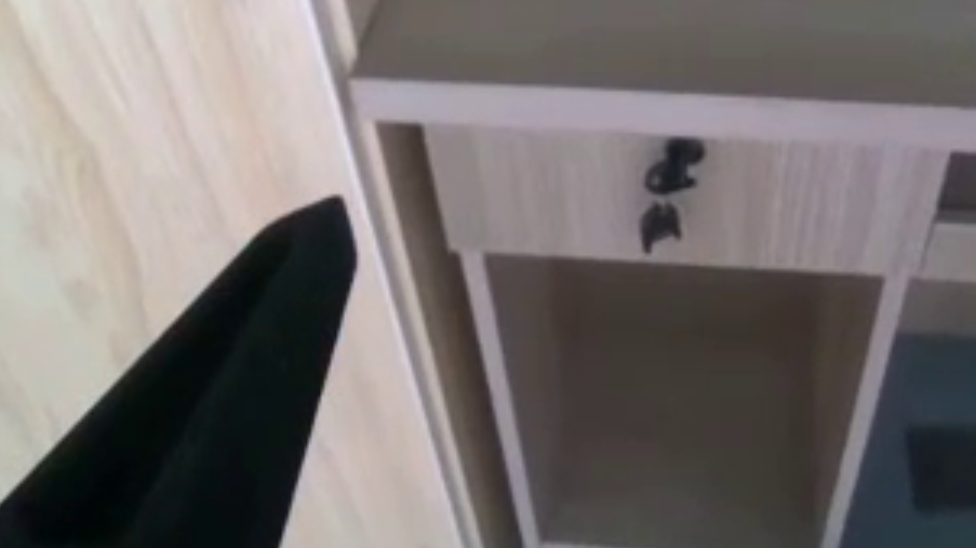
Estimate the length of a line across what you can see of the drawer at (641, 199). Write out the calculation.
Actual span ≈ 28.6 cm
Edge pixels: (439, 190), (932, 213)
Span in pixels = √((932 − 439)² + (213 − 190)²) = 494 px
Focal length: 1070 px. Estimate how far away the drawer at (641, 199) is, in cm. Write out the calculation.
Distance from the camera = focal length × actual span / span in pixels = 1070 × 28.6 / 494 = 61.9 cm
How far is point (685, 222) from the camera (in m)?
0.628
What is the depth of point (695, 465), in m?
1.046
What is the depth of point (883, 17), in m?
0.592
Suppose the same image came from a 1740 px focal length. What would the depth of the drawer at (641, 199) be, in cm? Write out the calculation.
Distance from the camera = focal length × actual span / span in pixels = 1740 × 28.6 / 494 = 100.7 cm
